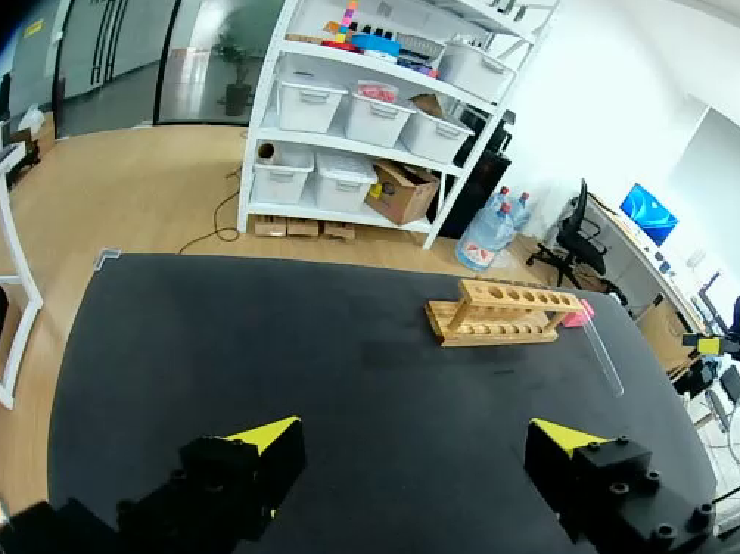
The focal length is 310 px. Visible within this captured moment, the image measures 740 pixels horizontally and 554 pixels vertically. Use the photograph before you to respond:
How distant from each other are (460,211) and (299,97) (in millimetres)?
1299

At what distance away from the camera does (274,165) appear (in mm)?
1393

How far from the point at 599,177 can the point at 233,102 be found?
3.636 meters

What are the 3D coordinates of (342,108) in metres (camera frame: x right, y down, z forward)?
(-0.164, -0.867, 1.427)

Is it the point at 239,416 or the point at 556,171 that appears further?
the point at 556,171

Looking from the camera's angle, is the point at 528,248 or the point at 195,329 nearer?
the point at 195,329

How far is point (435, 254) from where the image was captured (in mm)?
1971

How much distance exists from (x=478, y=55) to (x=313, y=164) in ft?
3.226

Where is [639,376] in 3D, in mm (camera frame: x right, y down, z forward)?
(598, 211, 475)

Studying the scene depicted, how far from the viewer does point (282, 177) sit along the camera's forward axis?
1457 millimetres

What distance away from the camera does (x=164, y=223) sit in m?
1.473

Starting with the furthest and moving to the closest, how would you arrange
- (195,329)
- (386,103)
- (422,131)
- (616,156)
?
(616,156) → (422,131) → (386,103) → (195,329)

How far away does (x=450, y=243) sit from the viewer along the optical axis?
2.128m

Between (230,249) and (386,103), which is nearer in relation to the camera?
(386,103)

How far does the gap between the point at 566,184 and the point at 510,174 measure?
628 millimetres

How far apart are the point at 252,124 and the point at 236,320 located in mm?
1227

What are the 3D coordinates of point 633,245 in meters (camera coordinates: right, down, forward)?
(2.057, -0.323, 1.809)

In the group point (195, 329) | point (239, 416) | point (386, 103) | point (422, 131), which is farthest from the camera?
point (422, 131)

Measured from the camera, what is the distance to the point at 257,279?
0.366 m

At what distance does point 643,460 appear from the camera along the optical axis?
0.147 feet

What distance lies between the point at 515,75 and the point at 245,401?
170.1 centimetres

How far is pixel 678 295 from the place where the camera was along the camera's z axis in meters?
1.385

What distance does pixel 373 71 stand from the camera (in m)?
1.498
